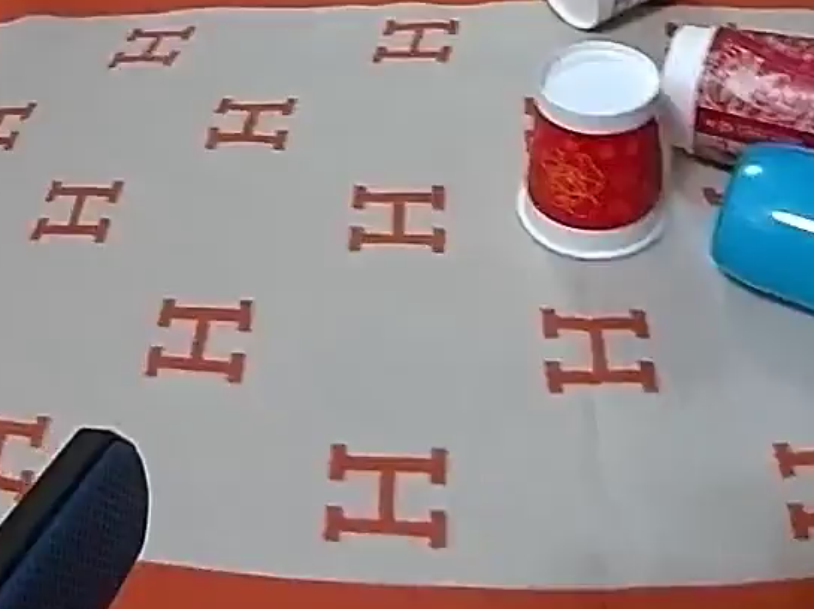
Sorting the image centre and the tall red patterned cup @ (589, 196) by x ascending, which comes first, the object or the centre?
the centre
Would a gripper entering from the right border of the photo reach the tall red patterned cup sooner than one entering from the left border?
yes
